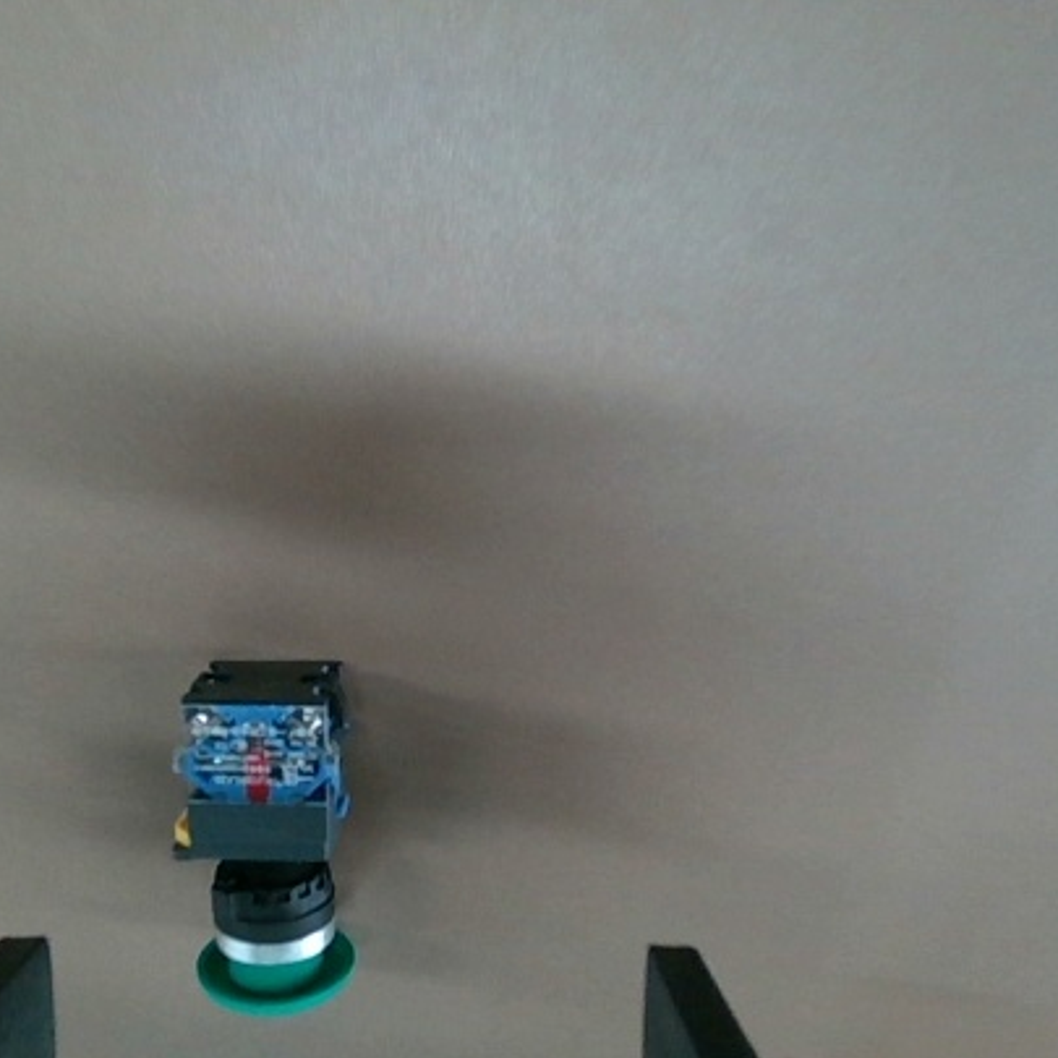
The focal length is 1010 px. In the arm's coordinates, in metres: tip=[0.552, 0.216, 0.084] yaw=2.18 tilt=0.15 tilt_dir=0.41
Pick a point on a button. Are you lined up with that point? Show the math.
Button: pixel (270, 834)
Going straight down, the gripper lands at: (387, 750)
Offset right in the image ≈ -0.024 m
Offset up in the image ≈ -0.009 m
Image right, in the arm's axes = (cos(yaw), sin(yaw)) = (cos(2.18), sin(2.18)) = (-0.572, 0.820)
Image up, in the arm's axes = (-sin(yaw), cos(yaw)) = (-0.820, -0.572)
Move = offset right · image right + offset up · image up = -0.024 · (-0.572, 0.820) + (-0.009) · (-0.820, -0.572) = (0.021, -0.015) m
New position = tip + move = (0.552, 0.216) + (0.021, -0.015) = (0.573, 0.201) m
Distance to move = √(0.021² + (-0.015)²) = 0.026 m
Lined up (within 0.02 m)? 0.026 ≥ 0.02, so no
